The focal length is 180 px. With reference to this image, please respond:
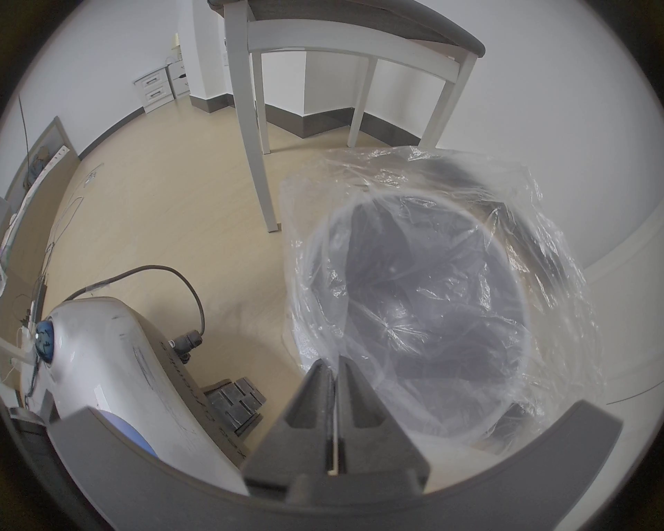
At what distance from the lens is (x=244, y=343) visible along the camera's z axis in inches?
11.82

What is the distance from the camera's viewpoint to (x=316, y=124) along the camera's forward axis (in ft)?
2.030

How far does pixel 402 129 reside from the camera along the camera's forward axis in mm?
595

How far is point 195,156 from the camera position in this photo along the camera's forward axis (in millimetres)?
546

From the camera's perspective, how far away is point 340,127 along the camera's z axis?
2.358ft

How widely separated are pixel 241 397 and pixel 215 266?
0.286 meters

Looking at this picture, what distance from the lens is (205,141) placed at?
0.603 metres

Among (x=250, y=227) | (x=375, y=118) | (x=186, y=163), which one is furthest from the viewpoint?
(x=375, y=118)

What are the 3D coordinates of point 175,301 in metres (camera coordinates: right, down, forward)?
(-0.346, 0.077, 0.313)

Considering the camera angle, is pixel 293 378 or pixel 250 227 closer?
pixel 293 378

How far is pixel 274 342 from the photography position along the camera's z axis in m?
0.309

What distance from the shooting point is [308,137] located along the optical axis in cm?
64.4

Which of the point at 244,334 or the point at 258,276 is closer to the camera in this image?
the point at 244,334

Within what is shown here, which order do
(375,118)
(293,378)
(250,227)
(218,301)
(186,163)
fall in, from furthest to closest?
(375,118)
(186,163)
(250,227)
(218,301)
(293,378)

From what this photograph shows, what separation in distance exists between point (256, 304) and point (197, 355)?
16.0 centimetres

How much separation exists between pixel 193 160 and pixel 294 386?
84.1 cm

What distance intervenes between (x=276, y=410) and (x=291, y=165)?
0.666 metres

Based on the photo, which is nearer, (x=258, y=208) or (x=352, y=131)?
(x=258, y=208)

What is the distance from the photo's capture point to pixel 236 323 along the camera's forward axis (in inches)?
12.37

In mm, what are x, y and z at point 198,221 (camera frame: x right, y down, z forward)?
(-364, -121, 407)

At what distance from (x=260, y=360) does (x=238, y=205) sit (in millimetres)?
390

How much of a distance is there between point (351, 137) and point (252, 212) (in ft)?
1.581

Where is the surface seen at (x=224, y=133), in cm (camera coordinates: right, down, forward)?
(-49.9, -61.6, 63.3)
